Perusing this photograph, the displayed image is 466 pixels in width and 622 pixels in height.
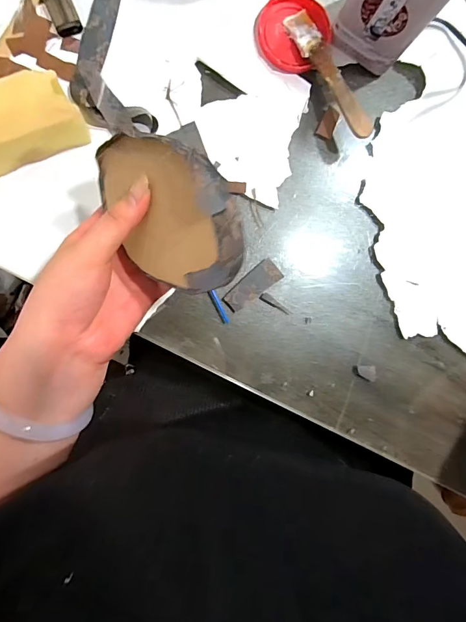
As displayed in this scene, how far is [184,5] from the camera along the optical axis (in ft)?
1.179

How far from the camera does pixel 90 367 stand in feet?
0.928

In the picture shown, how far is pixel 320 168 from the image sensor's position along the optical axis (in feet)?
1.267

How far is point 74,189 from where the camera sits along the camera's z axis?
34.8 centimetres

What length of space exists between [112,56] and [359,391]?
0.394 meters

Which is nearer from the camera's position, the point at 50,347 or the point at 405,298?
the point at 50,347

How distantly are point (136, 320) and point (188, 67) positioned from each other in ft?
0.797

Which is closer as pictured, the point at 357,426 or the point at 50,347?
the point at 50,347

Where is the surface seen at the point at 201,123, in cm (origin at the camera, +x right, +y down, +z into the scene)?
(-2.9, -17.5, 36.1)

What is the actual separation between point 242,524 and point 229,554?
0.064 ft

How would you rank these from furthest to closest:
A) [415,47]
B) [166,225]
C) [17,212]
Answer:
[415,47] → [17,212] → [166,225]

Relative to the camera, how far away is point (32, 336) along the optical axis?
0.266m

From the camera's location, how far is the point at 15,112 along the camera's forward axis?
0.298 metres

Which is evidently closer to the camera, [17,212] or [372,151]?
[17,212]

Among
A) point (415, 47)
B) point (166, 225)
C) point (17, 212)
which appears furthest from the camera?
point (415, 47)

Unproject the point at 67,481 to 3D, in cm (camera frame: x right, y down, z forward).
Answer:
(-10.2, 10.5, 24.7)

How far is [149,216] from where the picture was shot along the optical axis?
26.8 cm

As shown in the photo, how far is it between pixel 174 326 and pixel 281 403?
0.131m

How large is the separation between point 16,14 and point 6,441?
355mm

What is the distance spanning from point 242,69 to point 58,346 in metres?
0.300

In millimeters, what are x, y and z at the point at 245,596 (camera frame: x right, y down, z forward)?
(6, 136, 189)

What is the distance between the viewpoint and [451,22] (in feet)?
1.290

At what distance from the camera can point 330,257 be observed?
0.391 meters
